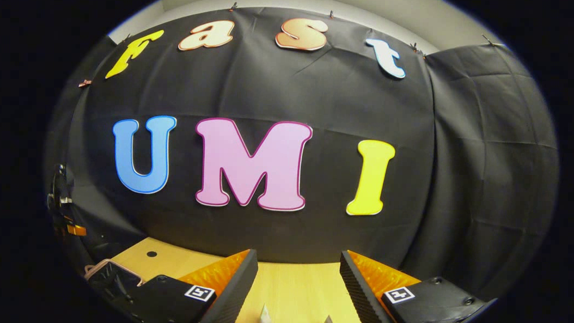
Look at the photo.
The depth at the surface at [297, 201] is 22 inches.
Of the surface at [382, 146] and the table at [298, 295], the more remote from the camera is the surface at [382, 146].
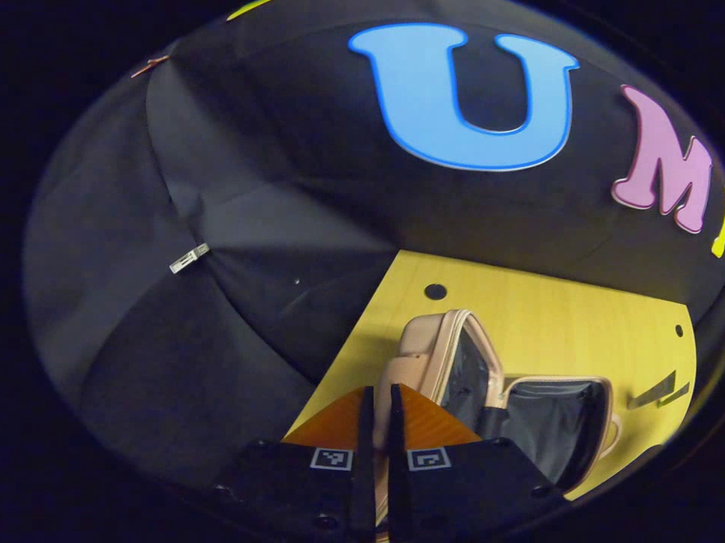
The depth at the yellow table at [564, 317] is 13 inches.
Of the surface at [502, 338] and the surface at [245, 370], the more remote from the camera is the surface at [245, 370].
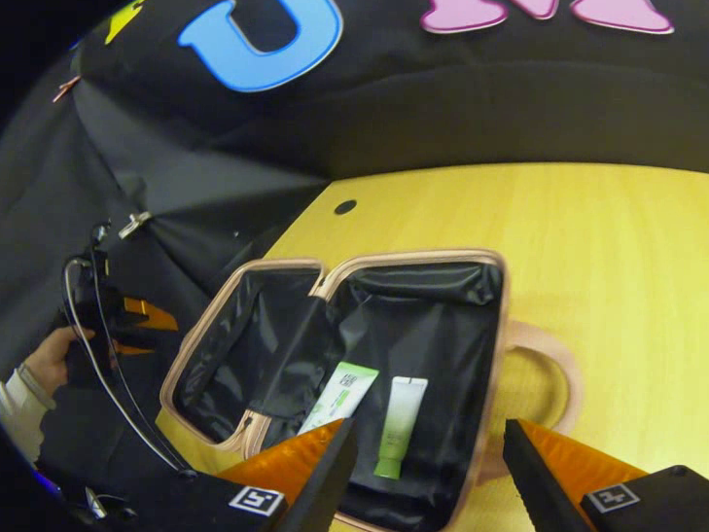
The depth at the pale green tube at [399, 423] is 10 inches.
